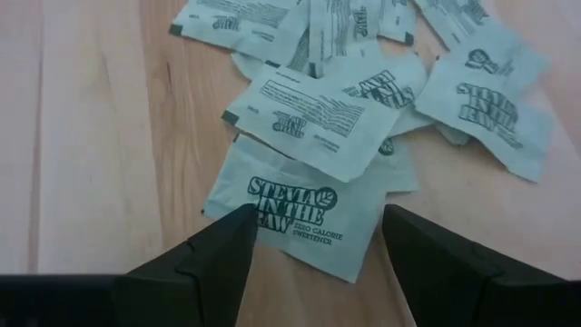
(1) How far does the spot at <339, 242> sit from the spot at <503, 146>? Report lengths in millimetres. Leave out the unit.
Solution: 88
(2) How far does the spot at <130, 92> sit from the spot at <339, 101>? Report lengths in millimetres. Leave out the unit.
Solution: 95
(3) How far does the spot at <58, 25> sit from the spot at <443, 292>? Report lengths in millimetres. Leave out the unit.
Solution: 193
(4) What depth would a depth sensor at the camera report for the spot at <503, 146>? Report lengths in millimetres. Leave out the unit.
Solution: 133
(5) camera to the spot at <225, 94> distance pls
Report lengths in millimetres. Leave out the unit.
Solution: 137
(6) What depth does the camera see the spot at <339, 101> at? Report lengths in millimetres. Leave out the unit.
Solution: 132
